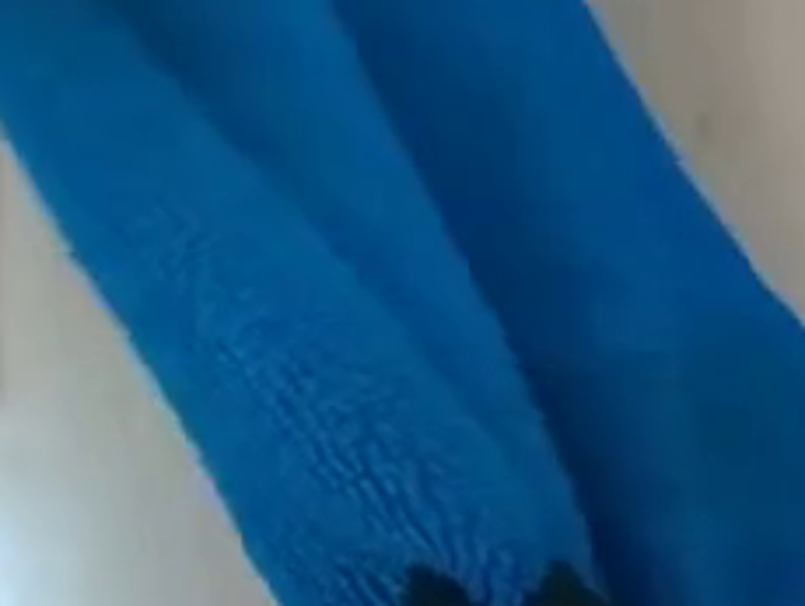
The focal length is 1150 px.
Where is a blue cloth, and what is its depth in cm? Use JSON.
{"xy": [491, 376], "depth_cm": 11.9}
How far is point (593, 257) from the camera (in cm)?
12.8
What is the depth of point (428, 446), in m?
0.112
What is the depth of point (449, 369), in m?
0.118
